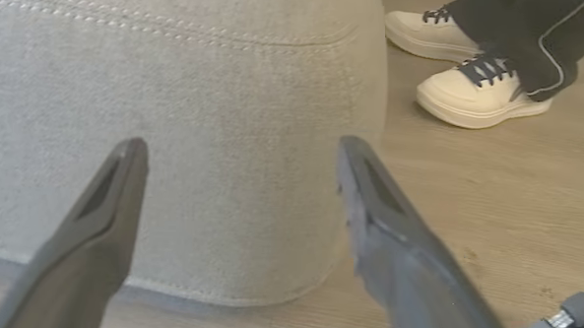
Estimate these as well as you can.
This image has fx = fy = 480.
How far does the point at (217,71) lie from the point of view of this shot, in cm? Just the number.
27.7

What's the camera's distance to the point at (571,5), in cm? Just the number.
70.7

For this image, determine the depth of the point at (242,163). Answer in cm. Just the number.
30.4

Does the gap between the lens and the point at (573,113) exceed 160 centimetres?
No

